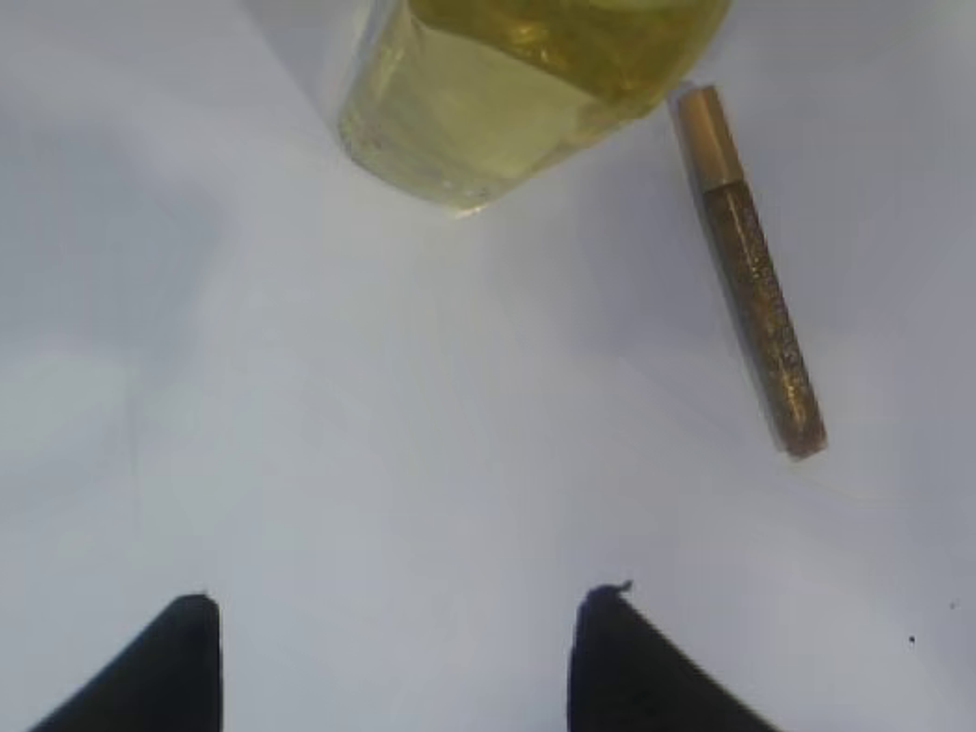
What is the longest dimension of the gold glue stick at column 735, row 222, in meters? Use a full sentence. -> The length of the gold glue stick at column 735, row 222 is about 0.129 meters.
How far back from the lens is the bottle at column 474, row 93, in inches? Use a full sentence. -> The bottle at column 474, row 93 is at a depth of 7.5 inches.
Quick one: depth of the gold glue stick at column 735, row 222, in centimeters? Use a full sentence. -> Looking through the camera, the gold glue stick at column 735, row 222 is about 30.6 centimeters away.
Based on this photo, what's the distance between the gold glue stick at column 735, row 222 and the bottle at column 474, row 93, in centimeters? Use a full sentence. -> The Euclidean distance from the gold glue stick at column 735, row 222 to the bottle at column 474, row 93 measures 15.2 centimeters.
